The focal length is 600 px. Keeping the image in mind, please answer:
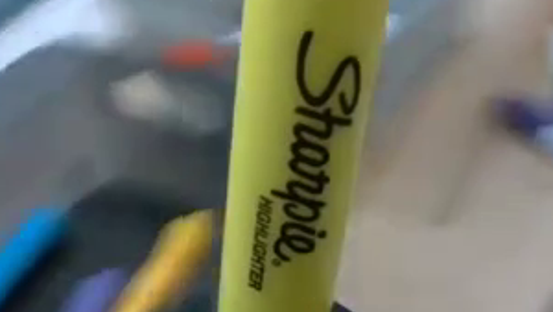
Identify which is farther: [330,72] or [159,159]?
[159,159]

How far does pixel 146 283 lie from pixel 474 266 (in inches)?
5.41

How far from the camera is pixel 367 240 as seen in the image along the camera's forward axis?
26.6 cm

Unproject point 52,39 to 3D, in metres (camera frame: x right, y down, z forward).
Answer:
(-0.105, -0.054, 0.278)

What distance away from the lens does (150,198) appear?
0.978 feet

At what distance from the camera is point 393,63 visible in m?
0.299

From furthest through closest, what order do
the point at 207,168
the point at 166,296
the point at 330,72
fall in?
1. the point at 207,168
2. the point at 166,296
3. the point at 330,72

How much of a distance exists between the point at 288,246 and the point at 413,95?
27.8cm

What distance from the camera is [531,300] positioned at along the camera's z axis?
235 mm

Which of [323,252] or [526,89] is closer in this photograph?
[323,252]

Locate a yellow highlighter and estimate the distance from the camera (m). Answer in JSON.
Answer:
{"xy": [306, 124], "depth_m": 0.072}

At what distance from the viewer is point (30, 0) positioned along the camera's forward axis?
513mm

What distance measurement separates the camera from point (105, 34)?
307mm

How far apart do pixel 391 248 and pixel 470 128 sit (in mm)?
89

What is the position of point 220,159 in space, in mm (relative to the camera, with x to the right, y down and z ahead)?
(-31, 2, 317)

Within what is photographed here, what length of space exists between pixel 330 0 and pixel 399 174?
23.5cm

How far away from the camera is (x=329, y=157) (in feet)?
0.243

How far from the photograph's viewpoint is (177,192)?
0.300m
